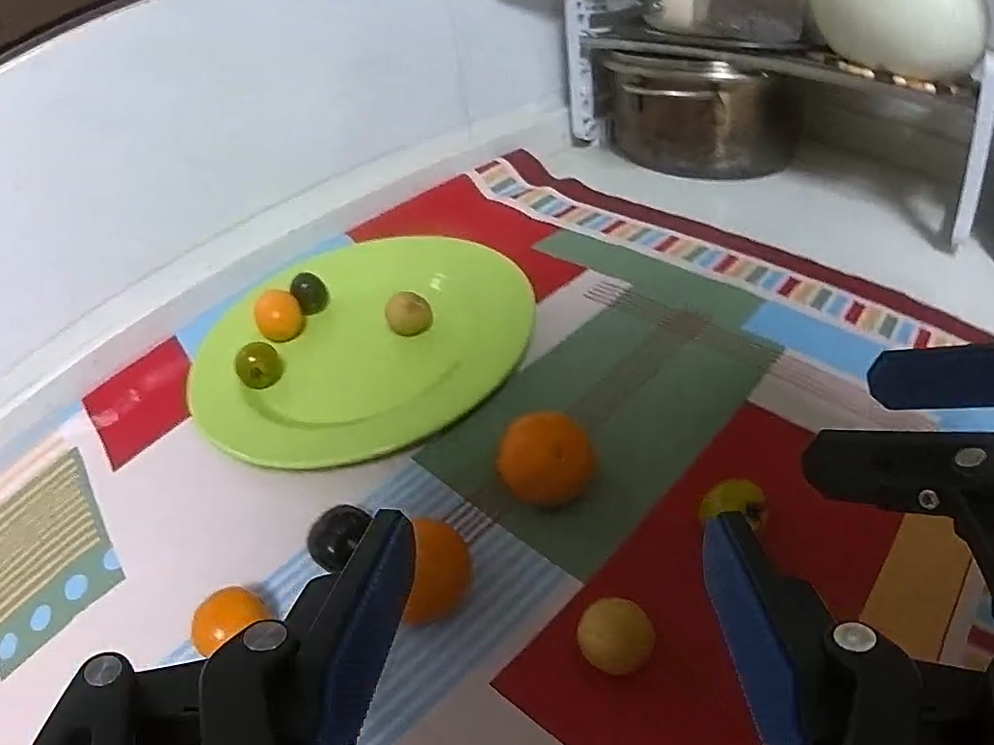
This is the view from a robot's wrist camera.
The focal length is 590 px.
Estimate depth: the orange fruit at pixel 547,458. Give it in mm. Approx. 238 millimeters
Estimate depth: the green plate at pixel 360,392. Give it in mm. Approx. 319 millimeters
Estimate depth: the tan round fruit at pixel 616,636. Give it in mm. Approx. 185 millimeters
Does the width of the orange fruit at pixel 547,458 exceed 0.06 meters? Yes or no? No
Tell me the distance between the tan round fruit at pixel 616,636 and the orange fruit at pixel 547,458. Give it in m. Approx. 0.079 meters
